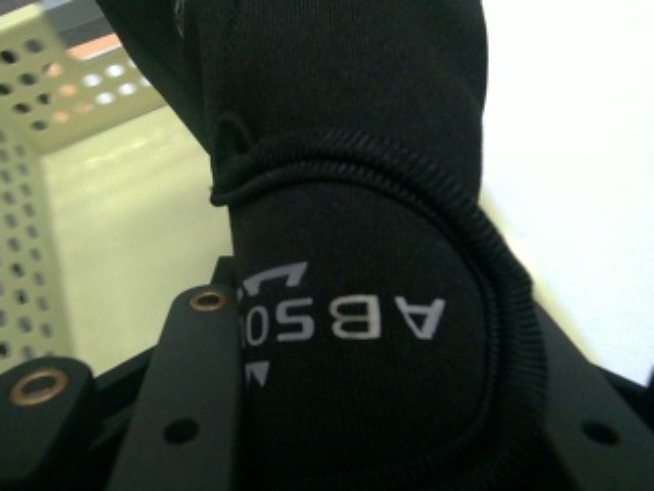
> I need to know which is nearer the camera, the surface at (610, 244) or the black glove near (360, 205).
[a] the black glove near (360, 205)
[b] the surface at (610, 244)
a
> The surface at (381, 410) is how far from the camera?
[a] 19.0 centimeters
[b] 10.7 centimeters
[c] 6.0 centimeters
c
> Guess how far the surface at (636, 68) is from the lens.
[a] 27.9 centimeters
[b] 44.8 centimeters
a
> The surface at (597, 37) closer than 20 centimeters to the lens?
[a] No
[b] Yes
a
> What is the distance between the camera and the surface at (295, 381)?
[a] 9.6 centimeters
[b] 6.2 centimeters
b
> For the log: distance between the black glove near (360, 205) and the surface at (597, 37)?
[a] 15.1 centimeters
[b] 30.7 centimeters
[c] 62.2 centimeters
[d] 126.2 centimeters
b
